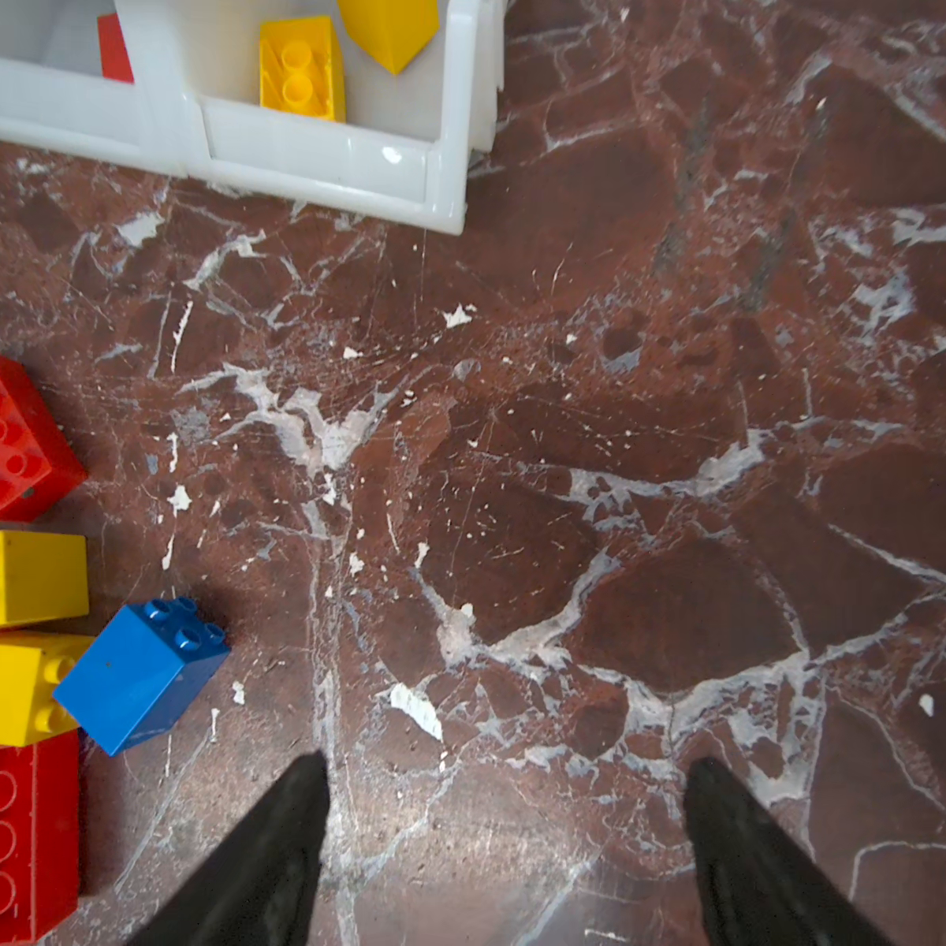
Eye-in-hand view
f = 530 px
(1) Turning the picture 90 degrees anticlockwise into portrait, which half would hold the blue brick seen at 153,658, the bottom or top?
a) bottom b) top
Solution: a
(2) If the camera pans right, does the red lego seen at 16,464 leave the frame earlier or later than whatever is at the centre right now?
a) earlier b) later
Solution: a
